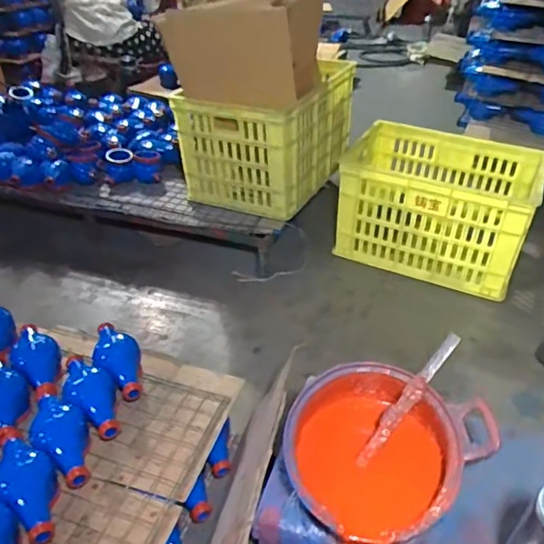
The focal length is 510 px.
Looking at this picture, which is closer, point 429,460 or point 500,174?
point 429,460

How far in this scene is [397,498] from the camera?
2.005ft

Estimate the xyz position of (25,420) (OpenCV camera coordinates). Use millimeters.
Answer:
(-441, 266, 925)

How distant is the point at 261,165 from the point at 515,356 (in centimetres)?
81.0

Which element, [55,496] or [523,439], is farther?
[55,496]

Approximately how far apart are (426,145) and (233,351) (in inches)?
36.00

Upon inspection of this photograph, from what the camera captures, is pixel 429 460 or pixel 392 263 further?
pixel 392 263

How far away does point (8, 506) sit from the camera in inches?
29.76

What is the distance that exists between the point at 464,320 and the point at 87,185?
1.182 meters

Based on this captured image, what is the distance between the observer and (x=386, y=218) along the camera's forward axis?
55.68 inches

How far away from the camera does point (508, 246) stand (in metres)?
1.293

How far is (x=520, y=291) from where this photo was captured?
4.720ft

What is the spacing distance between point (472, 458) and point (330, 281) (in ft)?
2.979

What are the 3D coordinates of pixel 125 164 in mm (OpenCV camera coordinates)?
(-479, -352, 1681)

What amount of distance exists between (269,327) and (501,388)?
575 millimetres

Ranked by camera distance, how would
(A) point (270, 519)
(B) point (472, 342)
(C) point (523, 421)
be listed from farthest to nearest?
(B) point (472, 342)
(C) point (523, 421)
(A) point (270, 519)

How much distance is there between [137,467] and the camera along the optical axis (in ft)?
2.846

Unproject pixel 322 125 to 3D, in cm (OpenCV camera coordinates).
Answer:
(15.3, -43.8, 150.7)

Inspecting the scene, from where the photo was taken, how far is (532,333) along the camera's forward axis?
128.5 centimetres

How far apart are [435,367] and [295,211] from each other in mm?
885

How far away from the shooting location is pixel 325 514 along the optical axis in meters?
0.546

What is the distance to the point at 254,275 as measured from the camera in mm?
1486

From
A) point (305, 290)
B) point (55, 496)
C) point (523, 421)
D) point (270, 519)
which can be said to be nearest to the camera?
point (270, 519)
